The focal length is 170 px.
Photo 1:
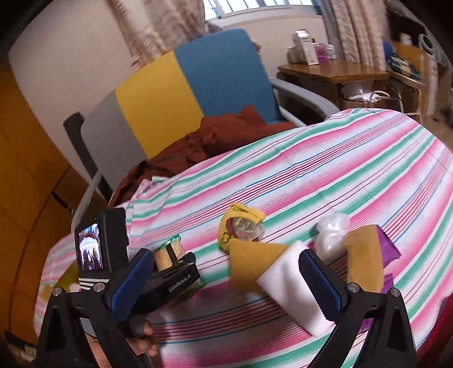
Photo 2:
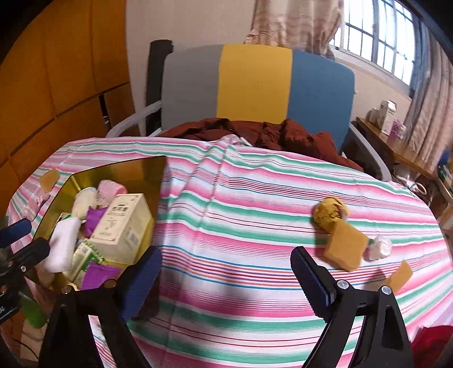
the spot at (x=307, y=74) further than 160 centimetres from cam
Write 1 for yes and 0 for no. 0
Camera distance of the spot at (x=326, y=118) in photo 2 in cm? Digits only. 74.7
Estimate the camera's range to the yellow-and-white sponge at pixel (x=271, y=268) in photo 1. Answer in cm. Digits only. 14.7
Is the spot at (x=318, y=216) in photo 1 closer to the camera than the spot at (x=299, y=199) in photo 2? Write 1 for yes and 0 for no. 1
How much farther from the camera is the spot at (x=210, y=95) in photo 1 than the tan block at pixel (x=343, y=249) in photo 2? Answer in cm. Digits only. 52.6
